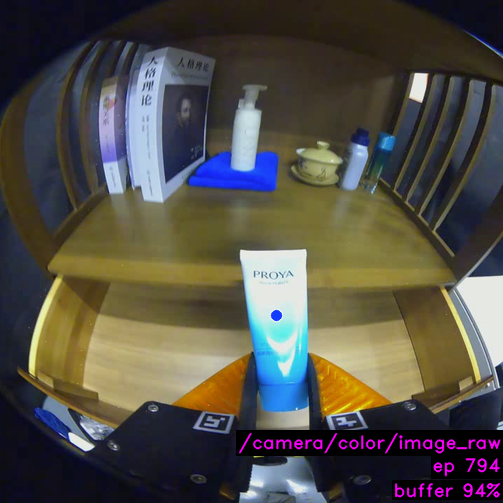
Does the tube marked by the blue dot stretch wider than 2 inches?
No.
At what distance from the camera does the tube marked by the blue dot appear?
5 inches.
